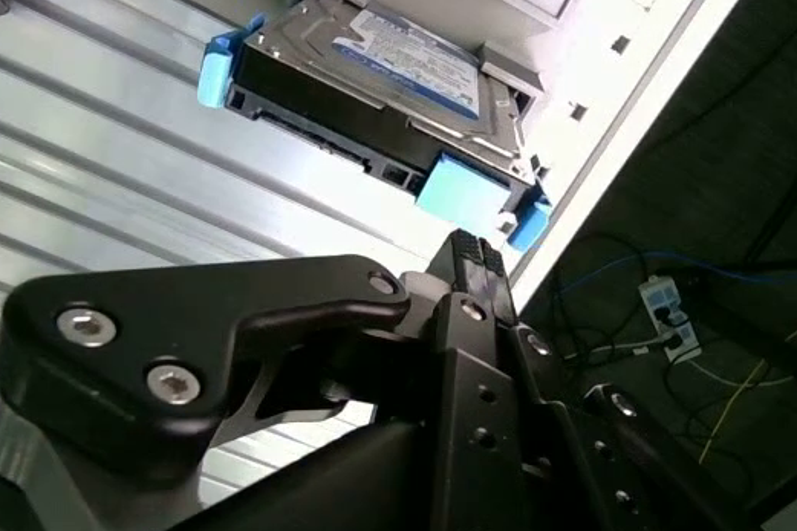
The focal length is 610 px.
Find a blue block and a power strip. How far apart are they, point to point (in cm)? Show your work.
Blue block: pixel (458, 195), depth ≈ 19.9 cm
Power strip: pixel (660, 294), depth ≈ 134.0 cm
Gap in the image plane ≈ 50.6 cm
Depth gap = 134.0 - 19.9 = 114.1 cm
Straight-line distance = √(gap in the image plane² + depth gap²) = √(50.6² + 114.1²) = 124.8 cm
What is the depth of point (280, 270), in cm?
10.3
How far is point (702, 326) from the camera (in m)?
1.380
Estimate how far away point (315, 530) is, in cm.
6.8
